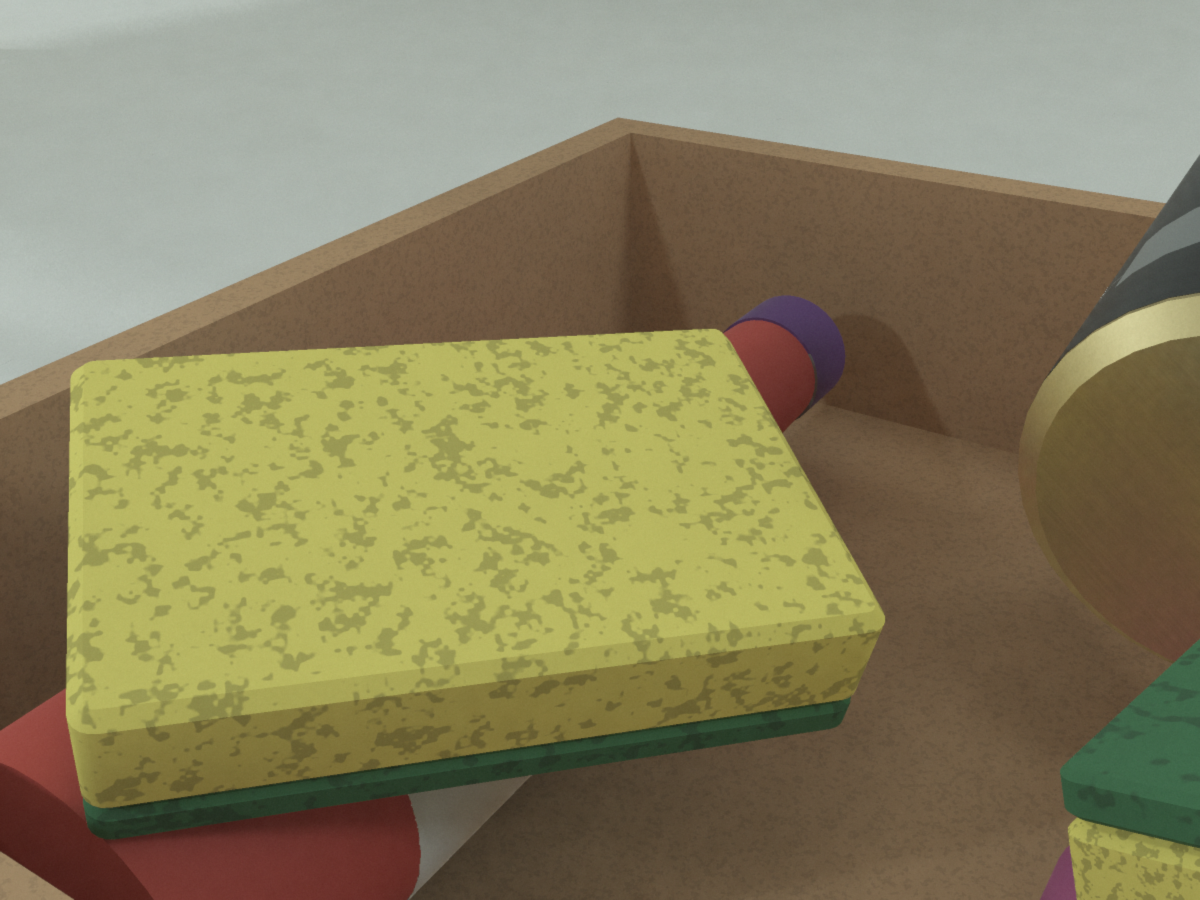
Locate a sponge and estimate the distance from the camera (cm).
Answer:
(436, 572), 17.6 cm

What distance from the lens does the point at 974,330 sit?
1.164ft

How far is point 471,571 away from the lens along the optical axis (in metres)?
0.177

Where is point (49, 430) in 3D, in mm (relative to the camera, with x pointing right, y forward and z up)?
(-102, 245, 4)

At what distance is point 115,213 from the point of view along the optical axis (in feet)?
1.850

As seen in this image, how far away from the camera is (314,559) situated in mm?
174

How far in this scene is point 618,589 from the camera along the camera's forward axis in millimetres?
178

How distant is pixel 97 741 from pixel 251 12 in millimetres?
888

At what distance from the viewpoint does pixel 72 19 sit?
3.071ft

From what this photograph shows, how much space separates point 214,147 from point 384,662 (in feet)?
1.775

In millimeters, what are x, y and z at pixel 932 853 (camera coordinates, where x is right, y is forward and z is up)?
(60, 237, -73)

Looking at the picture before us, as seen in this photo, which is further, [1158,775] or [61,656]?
[61,656]

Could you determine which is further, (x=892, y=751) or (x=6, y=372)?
(x=6, y=372)

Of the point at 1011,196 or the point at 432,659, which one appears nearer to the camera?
the point at 432,659

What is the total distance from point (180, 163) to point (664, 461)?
49.4cm

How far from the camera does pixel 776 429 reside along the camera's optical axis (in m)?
0.210

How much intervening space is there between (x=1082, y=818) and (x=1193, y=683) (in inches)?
0.98

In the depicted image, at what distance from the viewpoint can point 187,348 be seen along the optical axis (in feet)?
0.878
